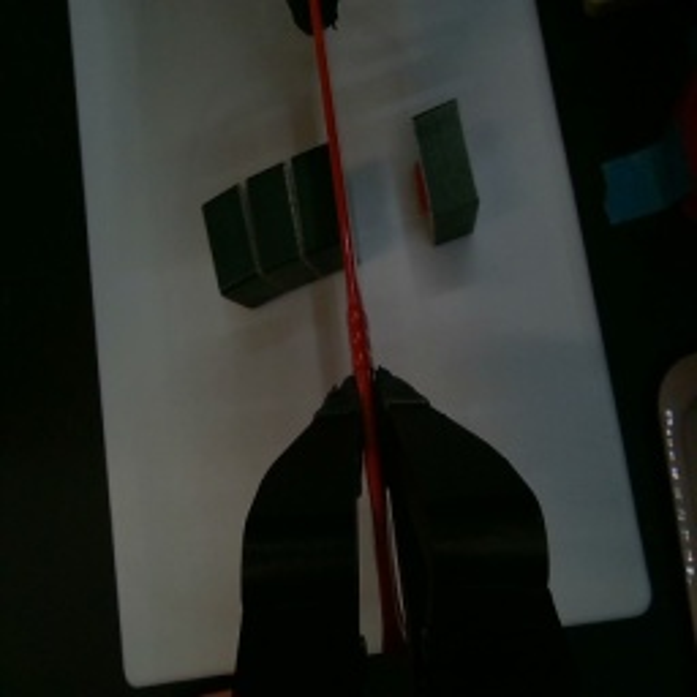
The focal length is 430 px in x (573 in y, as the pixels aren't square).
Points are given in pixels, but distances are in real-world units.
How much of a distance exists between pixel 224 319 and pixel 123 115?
125 millimetres

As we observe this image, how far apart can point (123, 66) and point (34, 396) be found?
16.9 cm

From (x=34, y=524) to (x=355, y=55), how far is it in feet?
0.951

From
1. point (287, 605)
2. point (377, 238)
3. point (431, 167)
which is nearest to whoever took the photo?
point (287, 605)

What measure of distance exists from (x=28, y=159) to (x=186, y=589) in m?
0.237

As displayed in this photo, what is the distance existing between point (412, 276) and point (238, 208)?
0.306 ft

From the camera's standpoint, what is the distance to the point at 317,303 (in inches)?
9.37

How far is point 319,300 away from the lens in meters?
0.238

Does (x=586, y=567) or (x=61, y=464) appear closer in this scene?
(x=586, y=567)

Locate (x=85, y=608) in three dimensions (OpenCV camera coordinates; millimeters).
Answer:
(-159, 117, 253)

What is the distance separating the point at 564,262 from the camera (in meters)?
0.215

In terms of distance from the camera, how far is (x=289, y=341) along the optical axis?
24.0cm

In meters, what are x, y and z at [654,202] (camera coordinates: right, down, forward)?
(0.151, -0.054, 0.209)

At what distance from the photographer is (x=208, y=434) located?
24.5cm

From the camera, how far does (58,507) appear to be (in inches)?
10.26

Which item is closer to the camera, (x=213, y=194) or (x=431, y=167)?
(x=431, y=167)

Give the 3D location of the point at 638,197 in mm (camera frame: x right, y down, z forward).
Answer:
(144, -57, 211)

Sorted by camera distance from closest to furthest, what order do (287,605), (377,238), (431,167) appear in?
(287,605)
(431,167)
(377,238)

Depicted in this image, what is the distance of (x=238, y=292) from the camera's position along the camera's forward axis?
213 millimetres

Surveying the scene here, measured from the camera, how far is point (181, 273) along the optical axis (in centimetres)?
25.6

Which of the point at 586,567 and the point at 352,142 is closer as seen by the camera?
the point at 586,567

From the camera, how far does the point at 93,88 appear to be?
0.277 m

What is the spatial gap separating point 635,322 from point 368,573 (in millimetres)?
164
